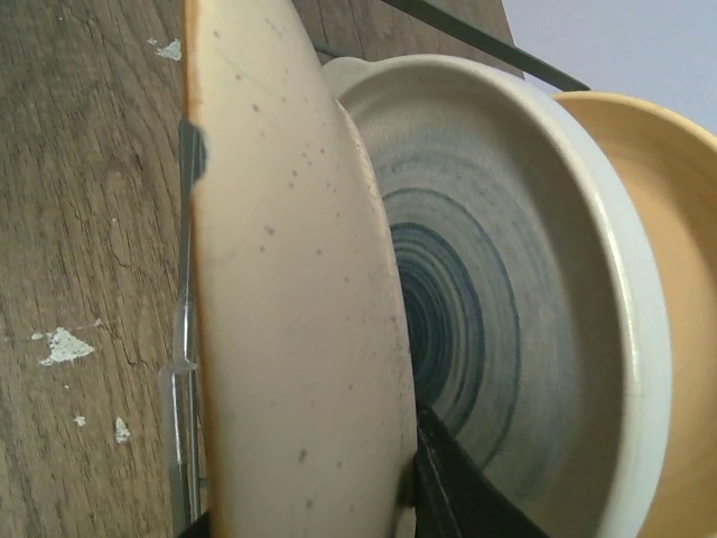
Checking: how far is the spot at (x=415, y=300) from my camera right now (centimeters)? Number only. 15.2
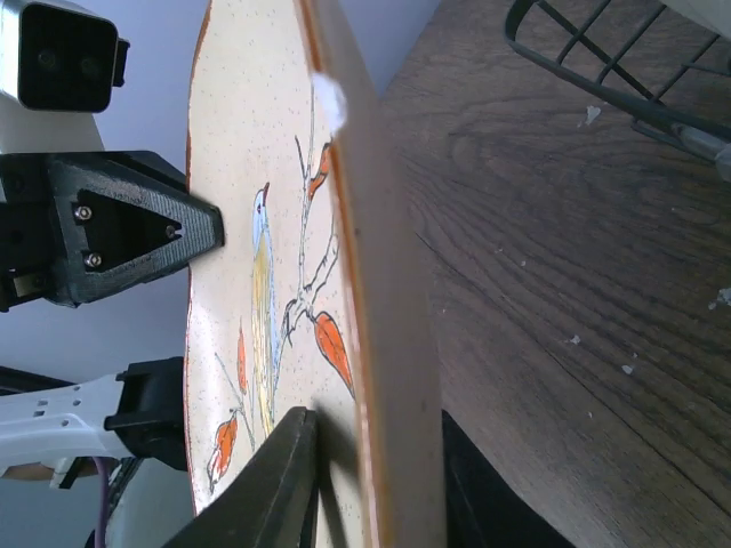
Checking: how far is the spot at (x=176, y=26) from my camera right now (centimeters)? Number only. 54.9
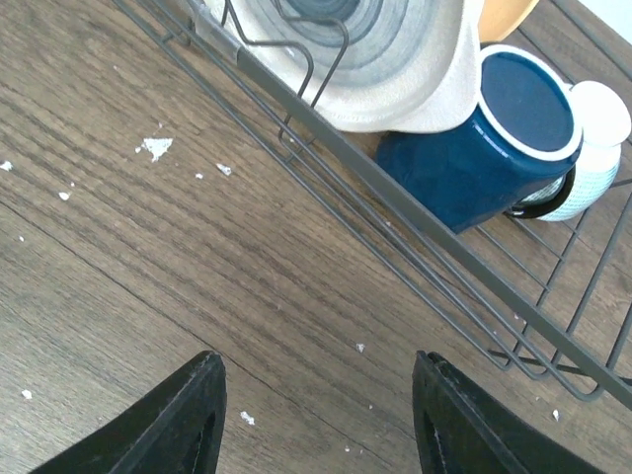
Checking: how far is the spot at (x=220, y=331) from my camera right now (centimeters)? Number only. 21.7
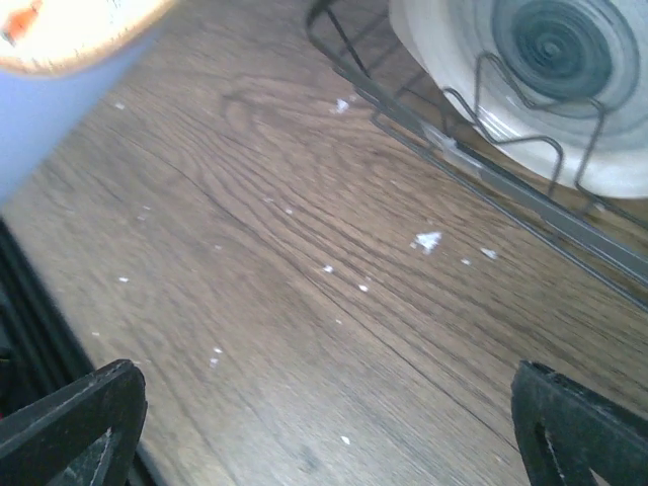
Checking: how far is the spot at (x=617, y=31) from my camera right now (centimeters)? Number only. 17.1
